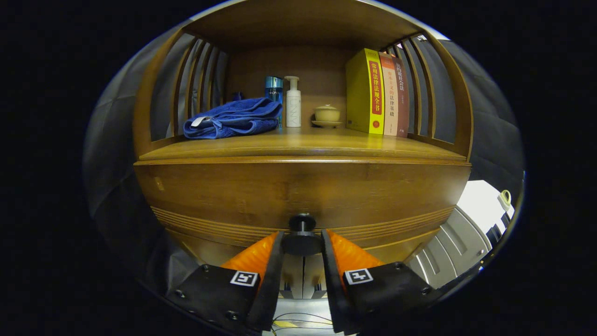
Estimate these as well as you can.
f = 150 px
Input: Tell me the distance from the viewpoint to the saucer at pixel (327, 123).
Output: around 38.9 centimetres
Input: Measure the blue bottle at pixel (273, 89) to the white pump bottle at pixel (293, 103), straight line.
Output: around 7.6 centimetres
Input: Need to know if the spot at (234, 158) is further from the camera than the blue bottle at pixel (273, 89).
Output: no
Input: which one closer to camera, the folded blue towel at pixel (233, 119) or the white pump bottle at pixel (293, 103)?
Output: the folded blue towel
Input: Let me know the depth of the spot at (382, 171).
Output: around 12.3 centimetres
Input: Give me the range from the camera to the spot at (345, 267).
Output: around 7.6 centimetres
